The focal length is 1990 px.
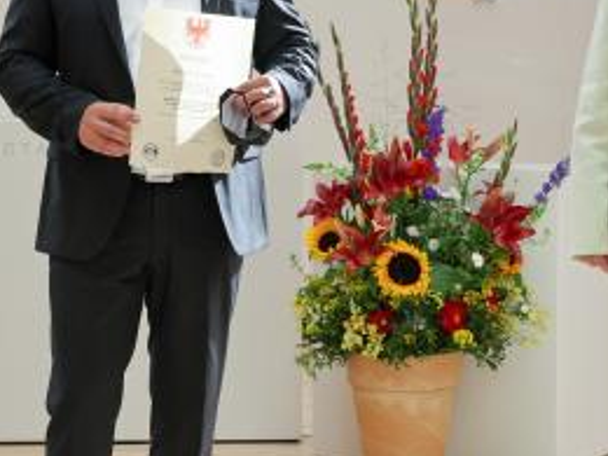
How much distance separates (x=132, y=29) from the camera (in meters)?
3.28

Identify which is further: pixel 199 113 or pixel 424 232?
pixel 424 232

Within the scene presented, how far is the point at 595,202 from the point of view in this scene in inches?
141

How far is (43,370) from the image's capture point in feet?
17.3

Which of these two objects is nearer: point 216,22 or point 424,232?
point 216,22

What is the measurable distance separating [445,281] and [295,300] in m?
0.41

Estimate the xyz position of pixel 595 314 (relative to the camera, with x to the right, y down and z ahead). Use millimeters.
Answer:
(748, 223, 5186)

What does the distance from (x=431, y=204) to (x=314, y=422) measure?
725 mm

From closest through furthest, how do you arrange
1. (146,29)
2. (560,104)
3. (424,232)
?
1. (146,29)
2. (424,232)
3. (560,104)

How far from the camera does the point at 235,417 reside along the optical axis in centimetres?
537

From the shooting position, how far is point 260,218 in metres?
3.40

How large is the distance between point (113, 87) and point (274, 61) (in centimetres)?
29

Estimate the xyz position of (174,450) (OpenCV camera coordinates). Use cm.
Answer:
(-22, 38, 341)

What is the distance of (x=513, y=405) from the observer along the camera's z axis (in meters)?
5.00

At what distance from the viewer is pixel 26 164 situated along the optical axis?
17.2 ft

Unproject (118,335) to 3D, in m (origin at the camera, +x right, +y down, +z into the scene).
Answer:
(-0.31, 0.18, 3.32)

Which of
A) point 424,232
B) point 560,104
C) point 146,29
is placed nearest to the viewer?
point 146,29

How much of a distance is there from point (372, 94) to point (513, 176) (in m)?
2.34

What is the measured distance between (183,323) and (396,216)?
61.8 inches

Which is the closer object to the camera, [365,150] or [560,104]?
[365,150]

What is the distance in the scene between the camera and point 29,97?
3.20m

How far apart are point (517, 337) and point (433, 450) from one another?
0.34 m

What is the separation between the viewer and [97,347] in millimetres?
3307
